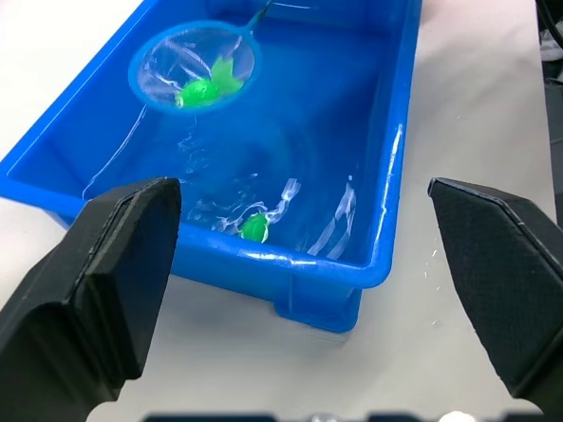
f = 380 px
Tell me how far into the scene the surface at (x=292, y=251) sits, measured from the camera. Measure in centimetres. 16 centimetres
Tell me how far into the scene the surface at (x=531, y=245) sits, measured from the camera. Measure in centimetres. 6 centimetres
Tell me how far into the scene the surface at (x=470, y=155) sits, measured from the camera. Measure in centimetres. 28 centimetres
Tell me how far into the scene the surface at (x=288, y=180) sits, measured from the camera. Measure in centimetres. 25 centimetres
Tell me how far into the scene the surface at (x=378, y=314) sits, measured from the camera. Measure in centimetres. 21 centimetres
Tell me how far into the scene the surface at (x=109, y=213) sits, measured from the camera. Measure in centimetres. 7 centimetres
